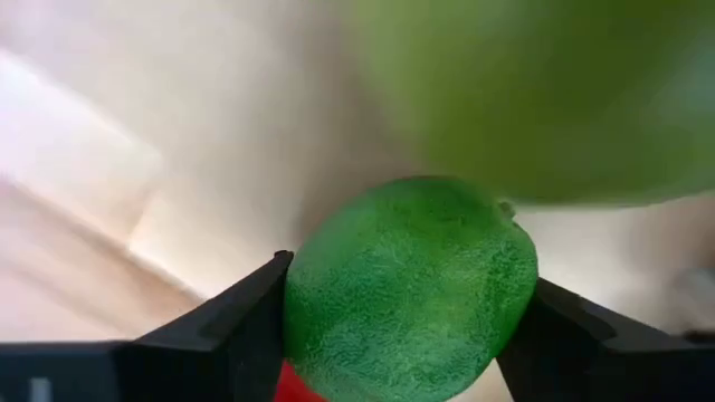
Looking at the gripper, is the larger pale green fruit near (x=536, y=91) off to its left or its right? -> Right.
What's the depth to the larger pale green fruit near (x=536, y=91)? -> 0.087m.
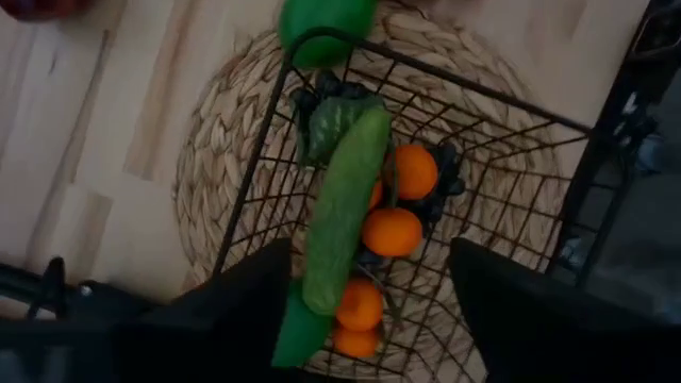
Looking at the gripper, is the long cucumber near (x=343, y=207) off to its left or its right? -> Left.
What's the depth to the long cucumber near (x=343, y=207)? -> 0.218m.
